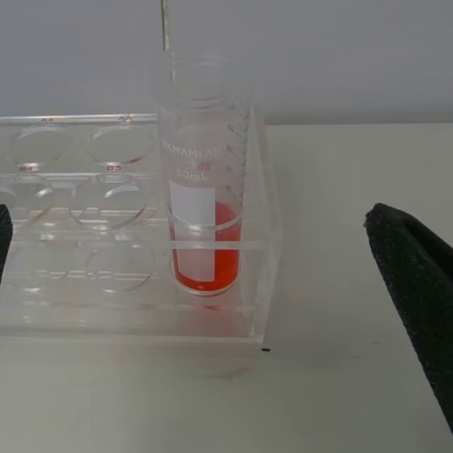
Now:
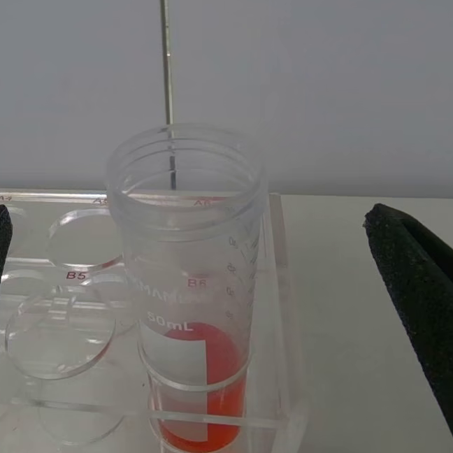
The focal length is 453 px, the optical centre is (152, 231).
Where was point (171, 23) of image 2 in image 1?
out of view
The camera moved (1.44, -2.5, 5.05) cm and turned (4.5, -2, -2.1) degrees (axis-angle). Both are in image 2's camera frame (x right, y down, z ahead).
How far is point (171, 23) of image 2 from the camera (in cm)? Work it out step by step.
Same point in image 1: out of view, so can't triangulate
Depth ≈ 22.8 cm
